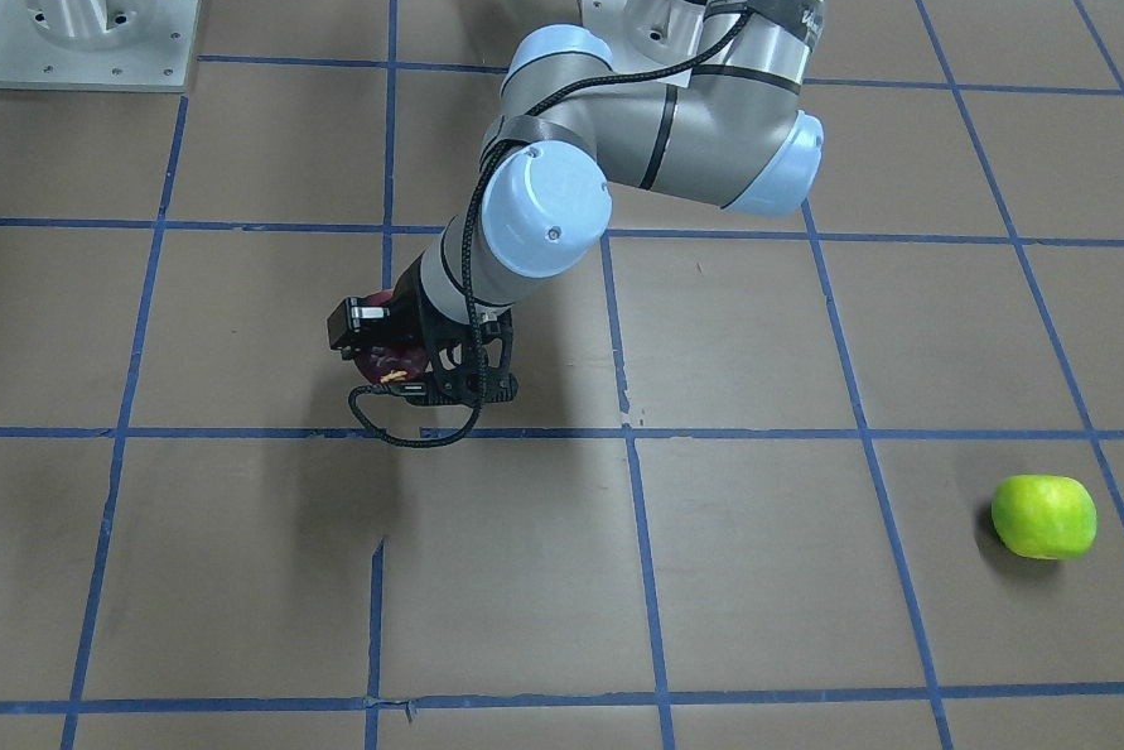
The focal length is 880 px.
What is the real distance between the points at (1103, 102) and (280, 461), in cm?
110.1
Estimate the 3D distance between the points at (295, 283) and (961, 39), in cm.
92.8
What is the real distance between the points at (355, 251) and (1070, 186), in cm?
84.9
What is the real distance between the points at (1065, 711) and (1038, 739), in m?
0.036
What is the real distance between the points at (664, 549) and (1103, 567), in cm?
41.5
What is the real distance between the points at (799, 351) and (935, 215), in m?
0.264
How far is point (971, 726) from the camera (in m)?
0.747
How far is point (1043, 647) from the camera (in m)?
0.782
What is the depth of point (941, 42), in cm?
115.8
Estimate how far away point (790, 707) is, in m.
0.745
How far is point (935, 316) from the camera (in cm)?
94.6
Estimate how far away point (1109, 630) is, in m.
0.794
